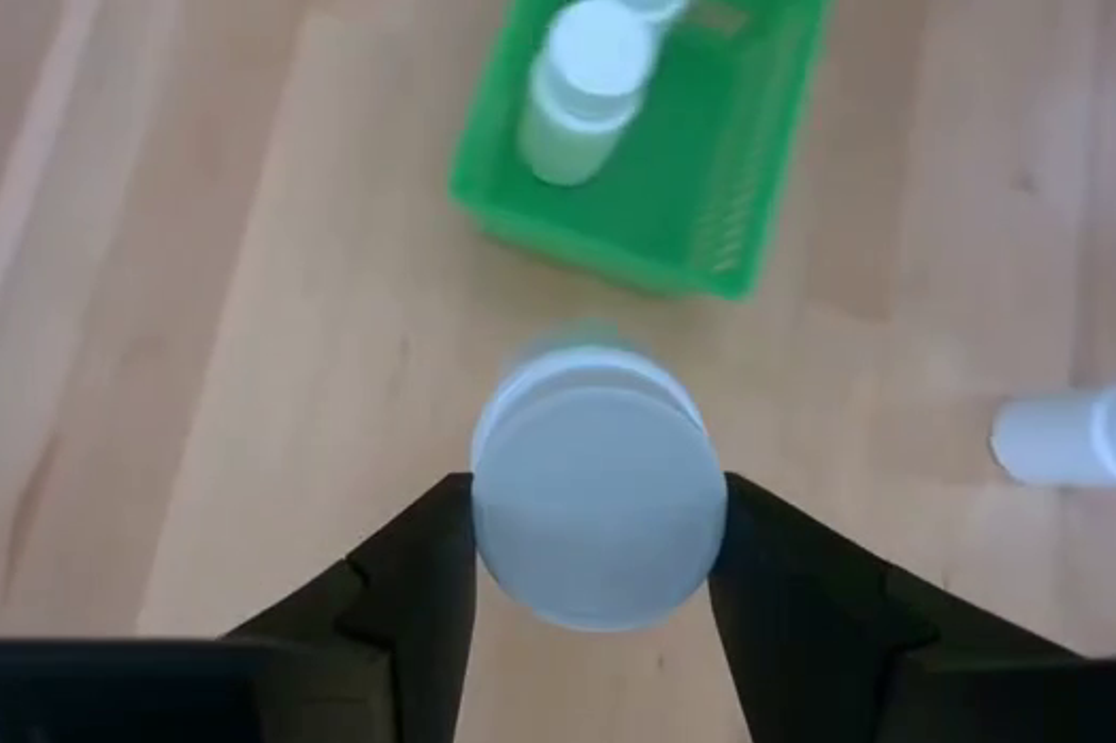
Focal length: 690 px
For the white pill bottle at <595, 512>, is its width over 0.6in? yes
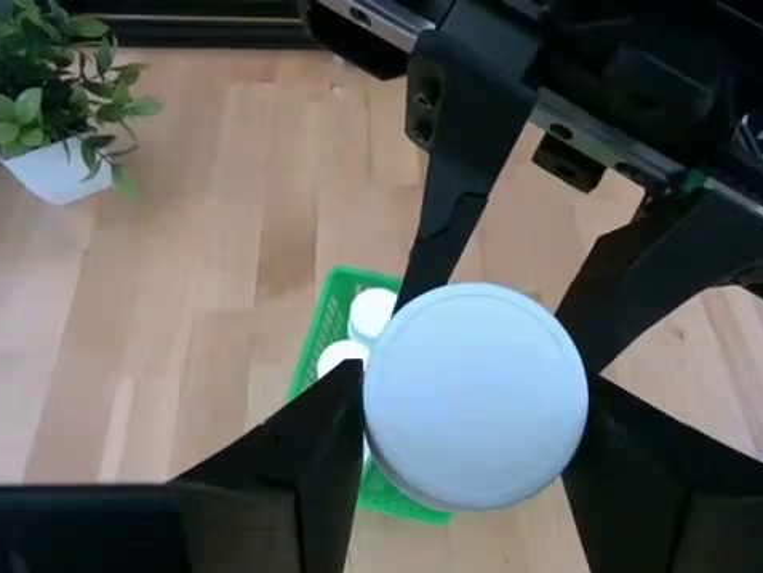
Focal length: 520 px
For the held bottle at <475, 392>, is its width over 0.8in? yes
